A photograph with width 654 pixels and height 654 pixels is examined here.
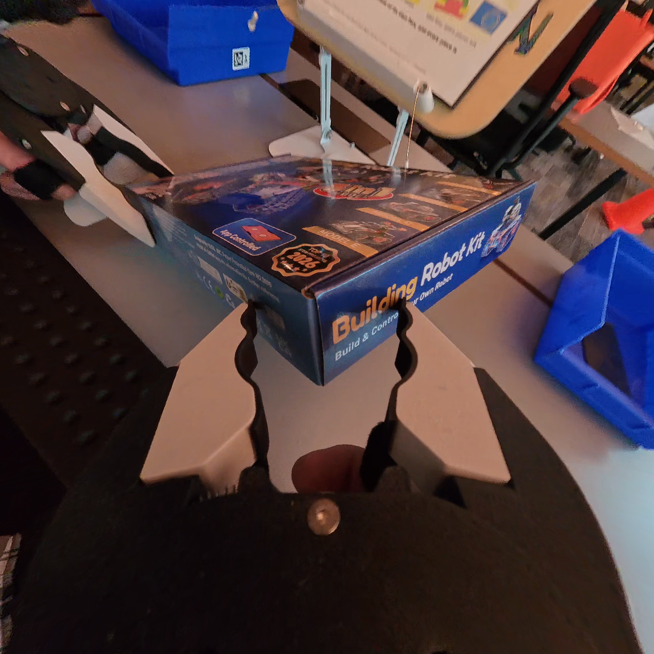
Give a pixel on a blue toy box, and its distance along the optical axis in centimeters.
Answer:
[354, 247], 13.1 centimeters

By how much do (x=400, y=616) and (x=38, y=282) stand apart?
0.362 m

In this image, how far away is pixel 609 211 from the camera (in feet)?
7.971

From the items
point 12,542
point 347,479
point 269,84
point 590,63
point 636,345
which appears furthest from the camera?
point 590,63

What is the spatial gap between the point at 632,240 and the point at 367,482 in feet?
2.018

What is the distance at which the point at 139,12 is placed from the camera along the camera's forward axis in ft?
1.696

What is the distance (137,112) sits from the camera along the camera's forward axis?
425mm

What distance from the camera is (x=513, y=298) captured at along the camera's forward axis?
462mm

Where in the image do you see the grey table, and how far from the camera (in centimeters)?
(219, 117), 47.5 centimeters

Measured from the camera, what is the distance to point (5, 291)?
0.798 ft

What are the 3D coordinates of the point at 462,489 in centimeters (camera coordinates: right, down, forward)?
(2.8, 3.4, 5.8)

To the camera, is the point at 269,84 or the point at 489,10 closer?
the point at 489,10

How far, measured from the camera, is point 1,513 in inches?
9.56

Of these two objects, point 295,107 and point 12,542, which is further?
point 295,107

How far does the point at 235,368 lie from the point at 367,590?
0.064 meters

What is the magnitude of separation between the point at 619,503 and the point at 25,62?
738 mm

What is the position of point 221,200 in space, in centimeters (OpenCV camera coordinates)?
(-7.9, -9.5, 20.6)

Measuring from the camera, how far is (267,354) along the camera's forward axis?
0.303m

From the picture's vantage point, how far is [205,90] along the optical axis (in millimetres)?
502
